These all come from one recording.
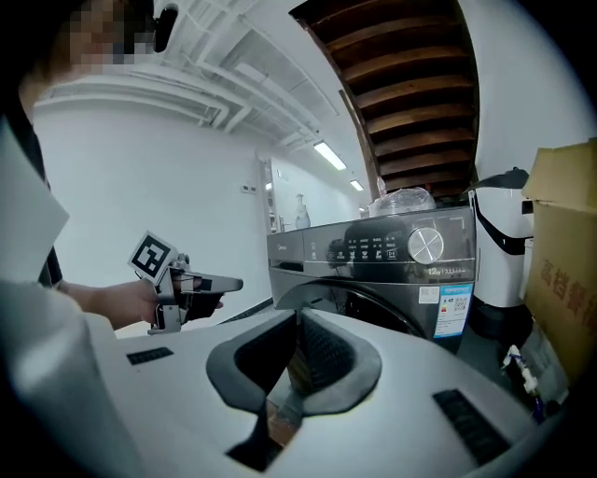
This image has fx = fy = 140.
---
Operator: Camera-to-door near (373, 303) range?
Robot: 25.5 cm
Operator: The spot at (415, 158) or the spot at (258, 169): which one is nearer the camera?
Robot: The spot at (415, 158)
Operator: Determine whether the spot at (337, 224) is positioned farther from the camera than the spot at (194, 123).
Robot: Nope
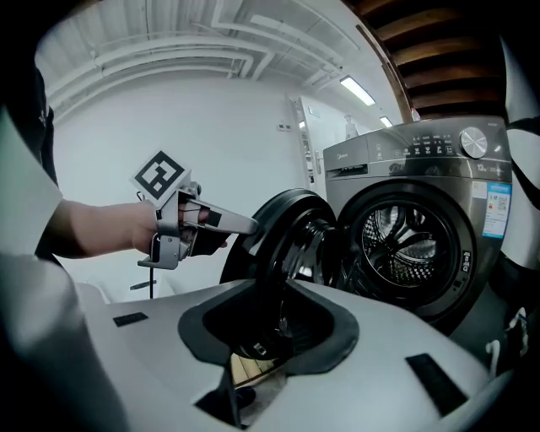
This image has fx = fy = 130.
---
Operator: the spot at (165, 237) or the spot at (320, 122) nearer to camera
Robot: The spot at (165, 237)
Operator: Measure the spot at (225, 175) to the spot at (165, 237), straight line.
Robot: 122.7 cm
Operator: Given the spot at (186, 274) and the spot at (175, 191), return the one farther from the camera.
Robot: The spot at (186, 274)
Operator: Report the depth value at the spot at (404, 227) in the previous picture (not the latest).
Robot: 22.6 cm
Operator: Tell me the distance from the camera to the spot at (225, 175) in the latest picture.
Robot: 122.7 cm
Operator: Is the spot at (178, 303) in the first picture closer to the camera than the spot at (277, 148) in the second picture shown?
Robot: Yep
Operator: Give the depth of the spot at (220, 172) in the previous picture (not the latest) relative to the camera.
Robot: 131.3 cm
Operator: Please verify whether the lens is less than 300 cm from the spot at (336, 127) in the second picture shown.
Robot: Yep
